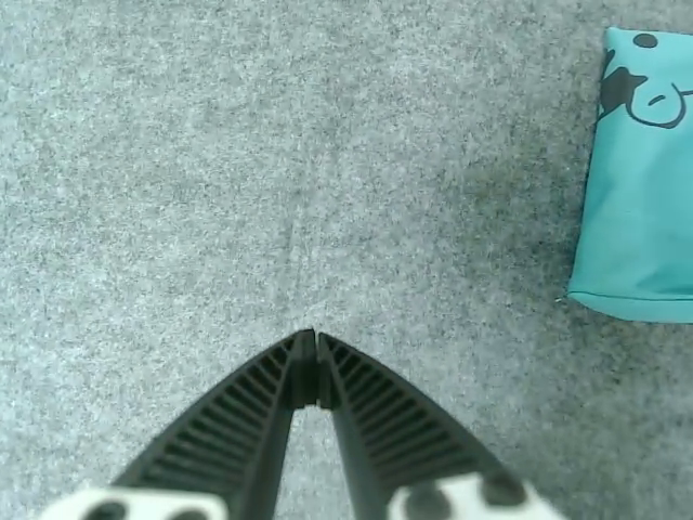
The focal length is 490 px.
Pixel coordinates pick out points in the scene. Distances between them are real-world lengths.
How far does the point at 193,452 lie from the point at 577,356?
8.97 inches

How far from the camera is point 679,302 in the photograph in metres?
0.221

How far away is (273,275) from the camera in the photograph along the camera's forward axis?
273mm

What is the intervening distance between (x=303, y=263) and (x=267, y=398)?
17.1 centimetres

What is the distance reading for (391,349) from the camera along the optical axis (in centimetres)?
26.5

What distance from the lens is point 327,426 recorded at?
0.872 ft

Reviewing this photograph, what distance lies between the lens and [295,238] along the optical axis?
274mm

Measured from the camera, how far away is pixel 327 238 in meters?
0.272

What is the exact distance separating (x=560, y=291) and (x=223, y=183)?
19.4 cm

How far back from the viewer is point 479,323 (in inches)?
10.37

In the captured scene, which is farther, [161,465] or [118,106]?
[118,106]

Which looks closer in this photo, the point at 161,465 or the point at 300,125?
the point at 161,465

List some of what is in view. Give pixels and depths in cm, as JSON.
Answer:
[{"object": "teal shirt", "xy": [640, 184], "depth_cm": 22.9}]

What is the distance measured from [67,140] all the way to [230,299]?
13.5 centimetres

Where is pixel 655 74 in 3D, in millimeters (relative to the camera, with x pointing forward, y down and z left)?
(235, -90, -150)

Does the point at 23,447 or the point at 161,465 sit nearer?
the point at 161,465

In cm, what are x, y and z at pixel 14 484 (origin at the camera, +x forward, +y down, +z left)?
(28.2, 13.0, 19.2)

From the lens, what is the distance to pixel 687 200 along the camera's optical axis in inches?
8.90
